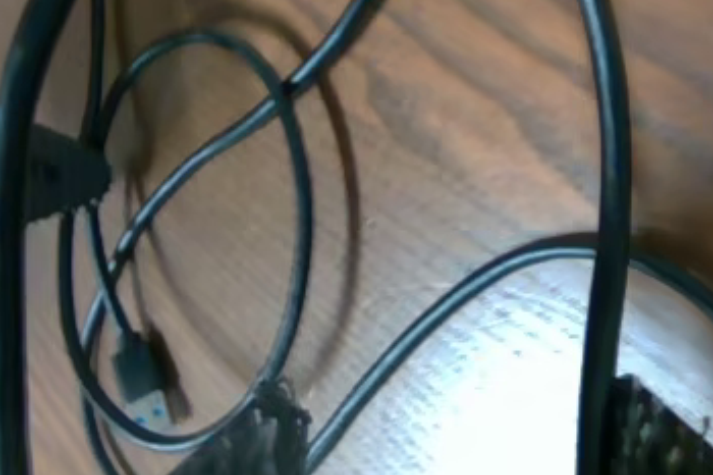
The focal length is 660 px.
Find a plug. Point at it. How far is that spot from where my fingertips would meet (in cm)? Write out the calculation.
Where the fingertips would meet: pixel (434, 446), depth ≈ 9.5 cm
Plug: pixel (141, 361), depth ≈ 21.7 cm
Ahead = object depth - fingertip depth = 21.7 - 9.5 = 12.2 cm
Right of the fingertips ≈ -9.7 cm
Down from the fingertips ≈ 1.7 cm
Distance = √(ahead² + right² + down²) = √(12.2² + (-9.7)² + 1.7²) = 15.7 cm
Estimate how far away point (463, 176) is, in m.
0.156
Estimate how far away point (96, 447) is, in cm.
23.7
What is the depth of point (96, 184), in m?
0.211
